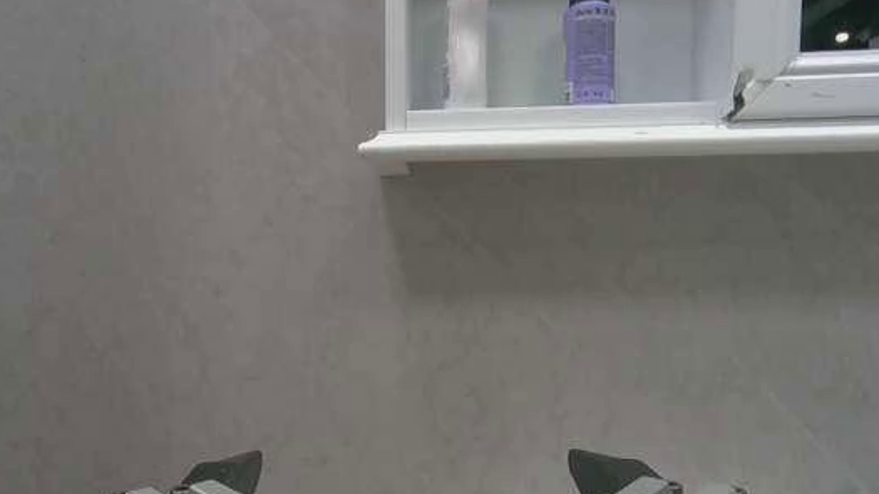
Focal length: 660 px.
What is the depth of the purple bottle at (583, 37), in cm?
55.0
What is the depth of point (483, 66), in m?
0.57
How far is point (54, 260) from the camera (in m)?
0.71
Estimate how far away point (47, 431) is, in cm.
72.9
